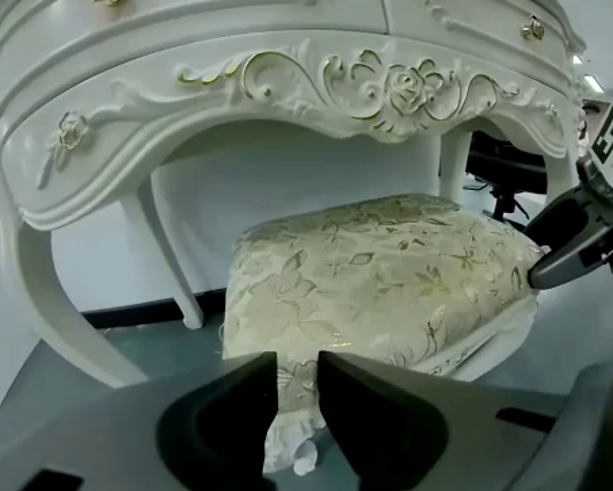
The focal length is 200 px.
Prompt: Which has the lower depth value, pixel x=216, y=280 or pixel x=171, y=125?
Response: pixel x=171, y=125

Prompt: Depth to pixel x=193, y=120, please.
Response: 12.0 cm

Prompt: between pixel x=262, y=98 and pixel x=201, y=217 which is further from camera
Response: pixel x=201, y=217

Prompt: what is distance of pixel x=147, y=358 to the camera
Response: 55.3 cm

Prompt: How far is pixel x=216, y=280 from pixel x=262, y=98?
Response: 65.4 cm

